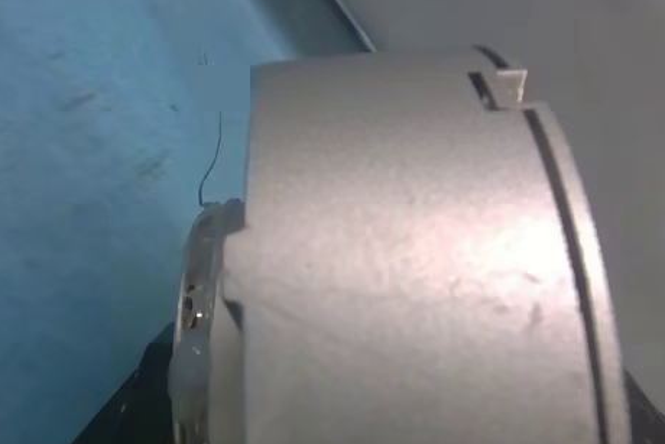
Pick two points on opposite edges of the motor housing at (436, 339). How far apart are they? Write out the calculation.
Real size ≈ 5.1 cm
Endpoints: (174, 354), (617, 330)
Size in pixels = √((617 − 174)² + (354 − 330)²) = 444 px
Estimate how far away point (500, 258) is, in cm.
6.1
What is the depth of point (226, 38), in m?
0.28
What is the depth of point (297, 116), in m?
0.07
